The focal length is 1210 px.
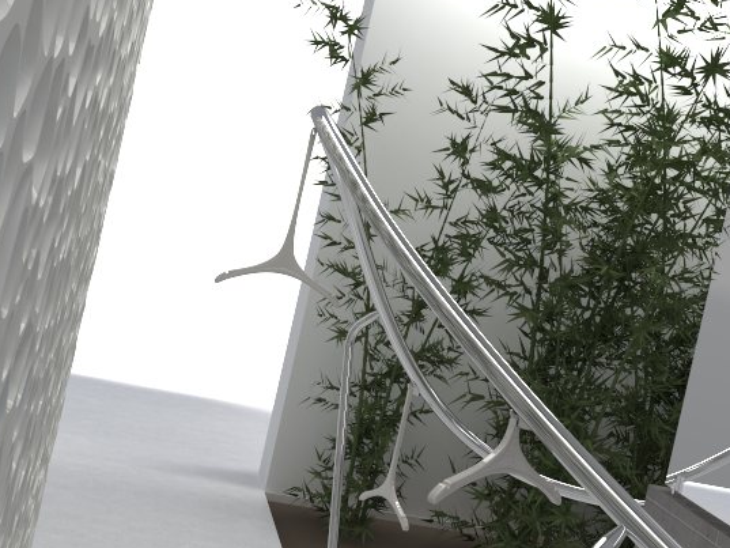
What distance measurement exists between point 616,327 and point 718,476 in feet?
9.36

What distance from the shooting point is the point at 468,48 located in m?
7.21

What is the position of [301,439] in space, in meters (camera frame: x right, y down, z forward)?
(-0.38, 0.99, 7.26)

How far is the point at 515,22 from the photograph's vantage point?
724 centimetres

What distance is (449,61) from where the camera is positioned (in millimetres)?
7198

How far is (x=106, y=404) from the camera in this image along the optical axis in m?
8.76

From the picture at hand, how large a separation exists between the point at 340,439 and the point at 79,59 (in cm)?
311

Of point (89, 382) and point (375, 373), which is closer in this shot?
point (375, 373)

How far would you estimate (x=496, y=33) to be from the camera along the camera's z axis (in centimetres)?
723

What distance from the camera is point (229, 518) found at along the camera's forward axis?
6536mm

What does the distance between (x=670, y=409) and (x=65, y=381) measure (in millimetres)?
3412

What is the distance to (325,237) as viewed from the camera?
6.86 m

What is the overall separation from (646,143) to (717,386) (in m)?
2.91

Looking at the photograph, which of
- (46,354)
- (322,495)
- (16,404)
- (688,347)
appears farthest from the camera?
(688,347)

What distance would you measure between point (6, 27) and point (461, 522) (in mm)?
5977

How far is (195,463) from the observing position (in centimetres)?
760

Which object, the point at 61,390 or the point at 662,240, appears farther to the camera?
the point at 662,240

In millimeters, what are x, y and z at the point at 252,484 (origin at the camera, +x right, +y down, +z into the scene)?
(-672, 1263, 7358)

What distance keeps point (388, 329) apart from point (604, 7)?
3.28 meters

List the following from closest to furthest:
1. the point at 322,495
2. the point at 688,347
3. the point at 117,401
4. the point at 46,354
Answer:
the point at 46,354
the point at 322,495
the point at 688,347
the point at 117,401

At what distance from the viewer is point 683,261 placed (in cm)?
757

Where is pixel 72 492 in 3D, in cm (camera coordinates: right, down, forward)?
(-151, 113, 641)

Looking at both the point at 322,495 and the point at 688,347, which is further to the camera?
the point at 688,347
